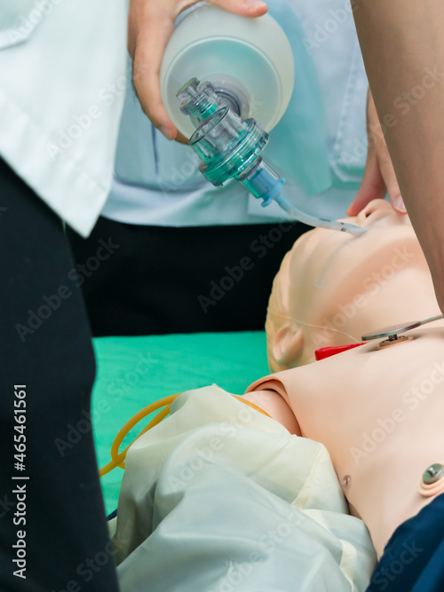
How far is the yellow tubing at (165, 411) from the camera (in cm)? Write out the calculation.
Edges: (98, 473), (267, 412)
Actual span ~ 12.1 cm
Span in the image = sqrt((267 - 98)**2 + (473 - 412)**2) = 180 px
Focal length ~ 2080 px
Distance from the camera = focal length * actual span / span in the image = 2080 * 12.1 / 180 = 139.8 cm
